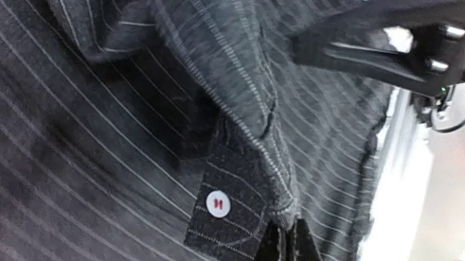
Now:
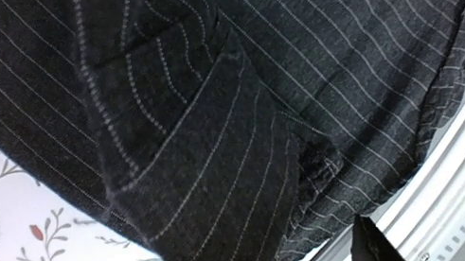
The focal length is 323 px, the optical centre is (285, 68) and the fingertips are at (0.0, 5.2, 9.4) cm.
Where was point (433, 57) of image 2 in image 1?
[349, 200]
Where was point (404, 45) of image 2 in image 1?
[331, 197]
